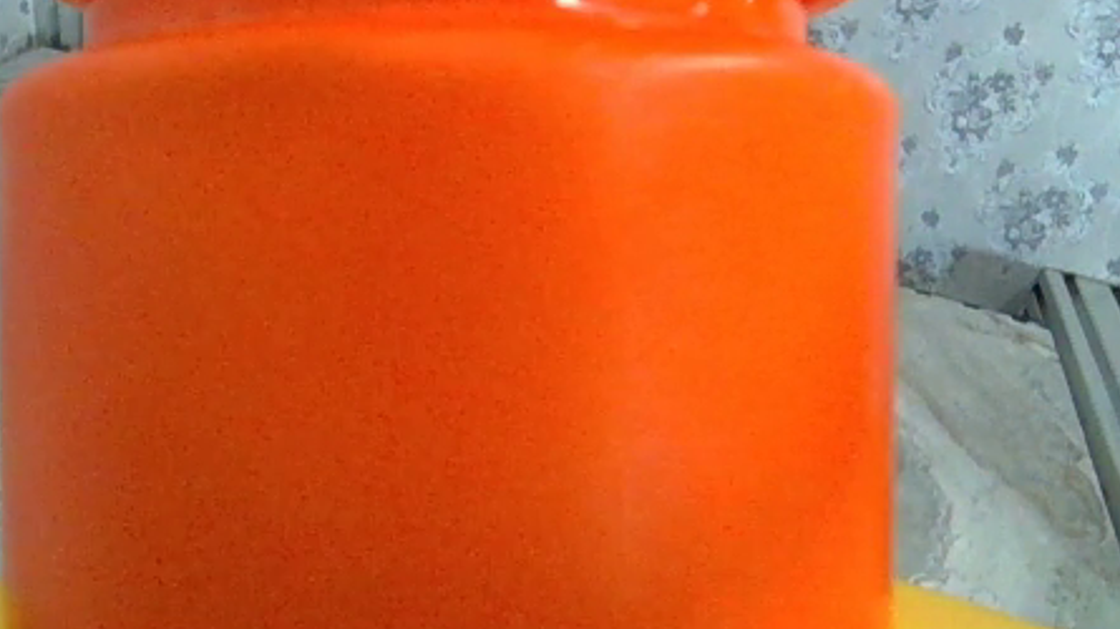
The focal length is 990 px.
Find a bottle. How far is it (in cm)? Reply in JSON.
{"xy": [439, 376], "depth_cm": 4.6}
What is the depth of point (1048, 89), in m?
0.593
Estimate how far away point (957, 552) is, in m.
0.430
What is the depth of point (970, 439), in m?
0.496
